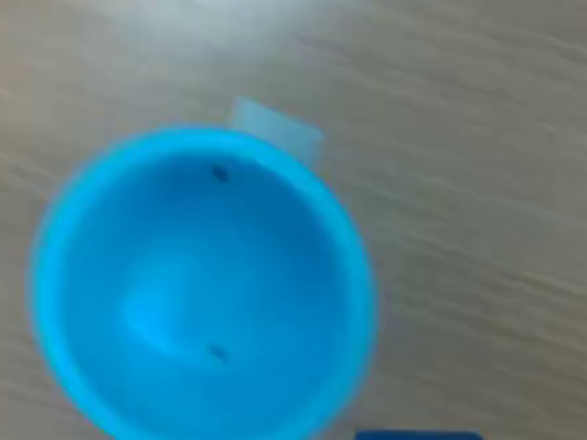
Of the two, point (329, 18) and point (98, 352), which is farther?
point (329, 18)

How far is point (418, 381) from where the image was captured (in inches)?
12.56

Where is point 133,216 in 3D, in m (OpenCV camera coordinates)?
(-0.058, -0.001, 0.294)

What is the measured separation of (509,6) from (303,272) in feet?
0.402

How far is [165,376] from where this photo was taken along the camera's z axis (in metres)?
0.293

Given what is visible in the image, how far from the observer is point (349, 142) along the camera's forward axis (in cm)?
30.8

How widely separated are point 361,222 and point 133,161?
104mm

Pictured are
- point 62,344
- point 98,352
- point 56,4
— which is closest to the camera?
point 62,344

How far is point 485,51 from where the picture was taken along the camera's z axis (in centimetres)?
30.5

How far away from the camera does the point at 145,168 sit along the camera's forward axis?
0.259 meters

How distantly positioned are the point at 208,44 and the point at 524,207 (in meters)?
0.133

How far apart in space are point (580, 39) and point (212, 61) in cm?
13.4

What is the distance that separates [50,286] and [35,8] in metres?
0.118

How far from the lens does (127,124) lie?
1.008 feet

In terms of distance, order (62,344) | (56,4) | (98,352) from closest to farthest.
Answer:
(62,344) → (98,352) → (56,4)

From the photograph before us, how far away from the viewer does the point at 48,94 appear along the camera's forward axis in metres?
0.306

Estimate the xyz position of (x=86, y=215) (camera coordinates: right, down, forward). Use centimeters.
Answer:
(-6.4, -0.1, 25.1)

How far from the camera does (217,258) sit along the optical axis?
30.7 cm

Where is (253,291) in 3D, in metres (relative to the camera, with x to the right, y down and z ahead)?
(-0.015, 0.027, 0.308)

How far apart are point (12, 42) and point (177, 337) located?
12.6 centimetres

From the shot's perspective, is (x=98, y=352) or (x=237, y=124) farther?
(x=237, y=124)

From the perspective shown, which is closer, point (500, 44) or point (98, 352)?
point (98, 352)

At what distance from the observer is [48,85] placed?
0.305m
